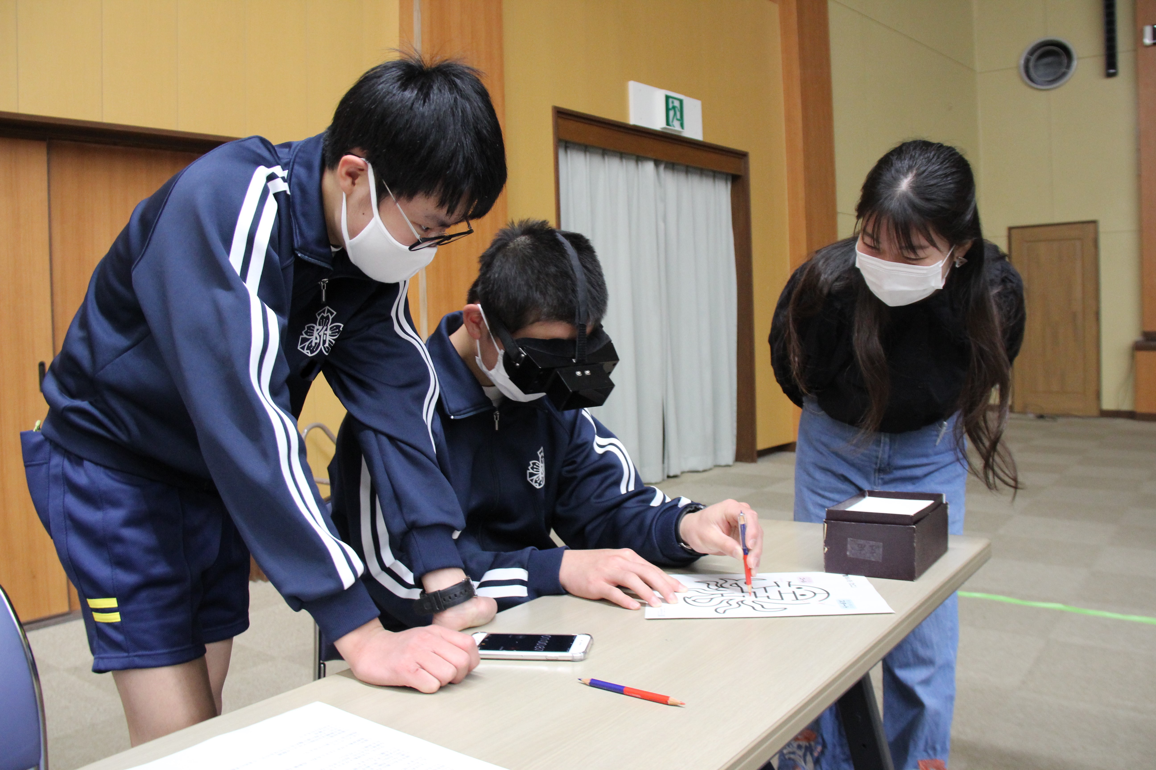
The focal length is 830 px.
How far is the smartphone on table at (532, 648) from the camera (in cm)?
95.8
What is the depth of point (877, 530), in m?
1.221
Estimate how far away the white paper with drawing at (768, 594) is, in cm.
114.4
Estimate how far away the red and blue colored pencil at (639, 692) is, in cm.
83.5
